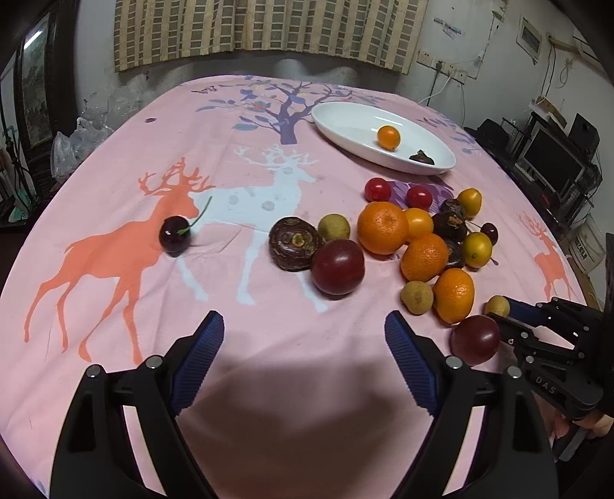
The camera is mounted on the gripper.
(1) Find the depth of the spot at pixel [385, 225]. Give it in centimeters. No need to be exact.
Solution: The spot at pixel [385, 225] sits about 18 cm away.
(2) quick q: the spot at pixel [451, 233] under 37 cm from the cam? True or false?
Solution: True.
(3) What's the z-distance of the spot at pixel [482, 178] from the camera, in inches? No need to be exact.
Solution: Its depth is about 14 in.
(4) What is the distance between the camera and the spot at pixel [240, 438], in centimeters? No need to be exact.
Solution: Roughly 10 cm.
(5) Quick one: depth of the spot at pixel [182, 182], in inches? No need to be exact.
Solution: It's 9 in away.
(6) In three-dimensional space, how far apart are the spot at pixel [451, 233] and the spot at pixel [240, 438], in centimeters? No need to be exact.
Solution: About 24 cm.
